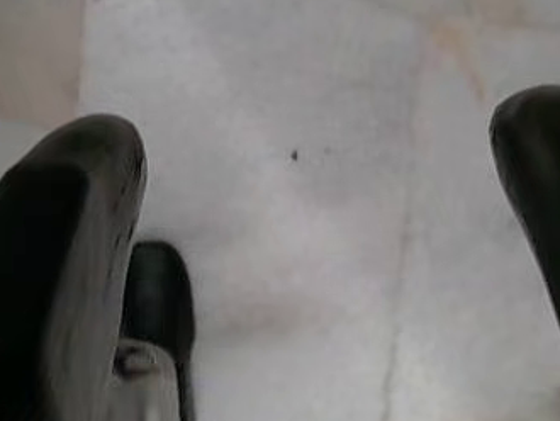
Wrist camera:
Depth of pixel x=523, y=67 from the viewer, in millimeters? 640 millimeters.
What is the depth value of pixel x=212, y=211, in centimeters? It's roughly 61.7 centimeters from the lens.
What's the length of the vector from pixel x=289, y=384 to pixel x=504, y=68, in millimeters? Best guess: 354 millimeters.
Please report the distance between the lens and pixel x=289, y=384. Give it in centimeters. That's 65.4 centimeters.
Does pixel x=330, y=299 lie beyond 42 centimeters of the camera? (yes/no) Yes
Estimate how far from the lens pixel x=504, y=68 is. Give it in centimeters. It's about 63.7 centimeters away.
